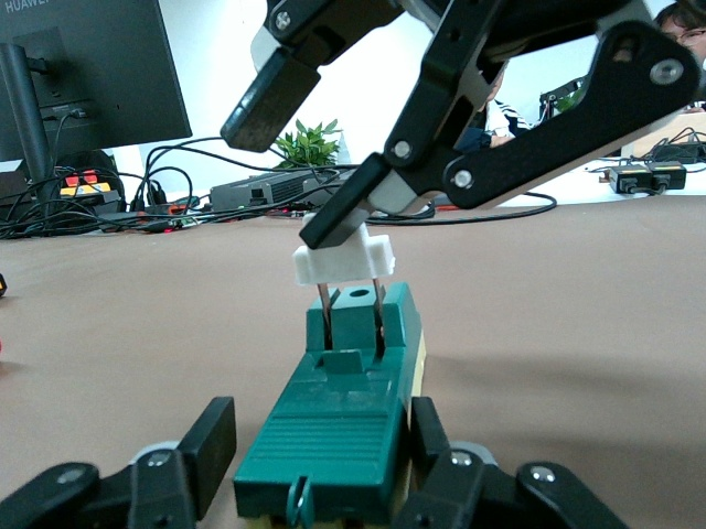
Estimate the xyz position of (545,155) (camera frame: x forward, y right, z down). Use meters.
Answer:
(0.124, 0.055, -0.033)

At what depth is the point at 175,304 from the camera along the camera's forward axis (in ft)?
1.141

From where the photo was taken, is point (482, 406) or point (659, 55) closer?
point (659, 55)

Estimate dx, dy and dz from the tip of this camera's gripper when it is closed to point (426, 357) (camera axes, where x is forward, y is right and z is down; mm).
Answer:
(63, 47, -16)

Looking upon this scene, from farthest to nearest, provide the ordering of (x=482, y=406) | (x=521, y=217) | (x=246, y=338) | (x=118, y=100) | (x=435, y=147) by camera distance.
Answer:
(x=118, y=100), (x=521, y=217), (x=246, y=338), (x=482, y=406), (x=435, y=147)

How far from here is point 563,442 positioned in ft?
0.517

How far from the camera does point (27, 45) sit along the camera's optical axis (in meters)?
0.818

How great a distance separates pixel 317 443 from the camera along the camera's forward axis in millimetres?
123

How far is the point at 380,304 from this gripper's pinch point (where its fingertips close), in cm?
5.3

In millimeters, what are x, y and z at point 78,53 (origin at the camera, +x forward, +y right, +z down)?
(799, -523, -408)

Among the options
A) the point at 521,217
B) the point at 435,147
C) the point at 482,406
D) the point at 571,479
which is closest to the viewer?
the point at 571,479

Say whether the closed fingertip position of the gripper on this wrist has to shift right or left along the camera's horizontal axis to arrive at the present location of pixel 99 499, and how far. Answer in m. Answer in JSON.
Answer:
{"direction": "left", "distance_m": 0.052}

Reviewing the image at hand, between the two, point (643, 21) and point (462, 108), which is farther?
point (462, 108)

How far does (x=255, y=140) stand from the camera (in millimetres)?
188

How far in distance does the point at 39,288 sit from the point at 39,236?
1.413ft

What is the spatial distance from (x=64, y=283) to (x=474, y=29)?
1.556 ft

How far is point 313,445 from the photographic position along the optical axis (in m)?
0.123

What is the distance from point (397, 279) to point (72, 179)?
3.110ft

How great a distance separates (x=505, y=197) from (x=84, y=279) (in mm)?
469

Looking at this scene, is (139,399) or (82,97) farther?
(82,97)

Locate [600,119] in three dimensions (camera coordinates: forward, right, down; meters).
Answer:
(0.118, 0.068, -0.042)

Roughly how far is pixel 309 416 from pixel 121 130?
0.889 m

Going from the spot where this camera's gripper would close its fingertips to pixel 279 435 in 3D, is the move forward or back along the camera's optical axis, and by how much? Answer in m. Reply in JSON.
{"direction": "back", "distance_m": 0.035}

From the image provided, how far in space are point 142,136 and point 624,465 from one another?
913mm

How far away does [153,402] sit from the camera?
21.2cm

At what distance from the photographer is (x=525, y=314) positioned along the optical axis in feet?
0.862

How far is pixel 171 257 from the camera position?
20.04 inches
